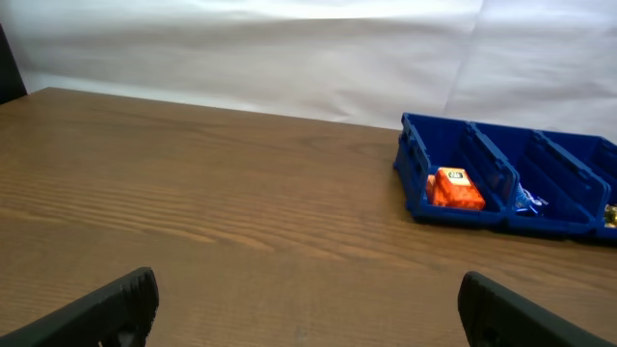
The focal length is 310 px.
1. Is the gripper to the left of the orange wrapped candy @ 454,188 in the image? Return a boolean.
true
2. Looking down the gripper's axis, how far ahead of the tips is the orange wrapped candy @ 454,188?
about 26.2 cm
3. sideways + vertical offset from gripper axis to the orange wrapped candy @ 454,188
right by 16.4 cm / down by 10.5 cm
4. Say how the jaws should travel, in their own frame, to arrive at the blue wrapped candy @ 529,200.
right by 27.2 cm / down by 13.2 cm / forward by 28.4 cm
